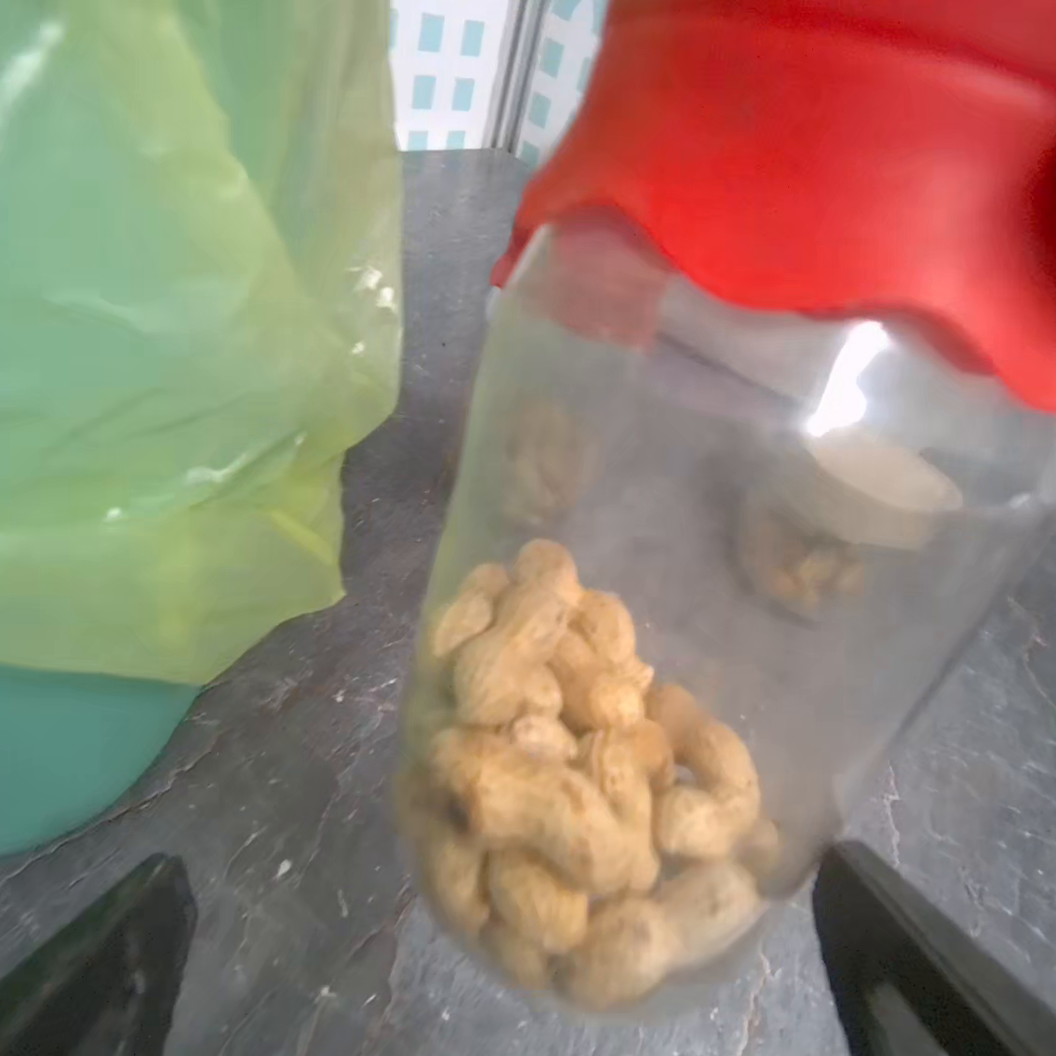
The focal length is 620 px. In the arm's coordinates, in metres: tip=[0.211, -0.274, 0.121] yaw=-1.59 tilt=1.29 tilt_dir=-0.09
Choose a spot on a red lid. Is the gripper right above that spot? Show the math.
Red lid: pixel (855, 192)
Where the gripper would land: (394, 1045)
Error right in the image ≈ 0.008 m
Error up in the image ≈ 0.023 m
Image right, in the arm's axes = (cos(yaw), sin(yaw)) = (cos(-1.59), sin(-1.59)) = (-0.019, -1.000)
Image up, in the arm's axes = (-sin(yaw), cos(yaw)) = (1.000, -0.019)
Move = error right * image right + error up * image up = 0.008 * (-0.019, -1.000) + 0.023 * (1.000, -0.019) = (0.023, -0.008) m
Goal = tip + move = (0.211, -0.274) + (0.023, -0.008) = (0.234, -0.282) m
Length of the move = sqrt(0.023^2 + (-0.008)^2) = 0.024 m
Lined up (within 0.02 m)? 0.024 >= 0.02, so no
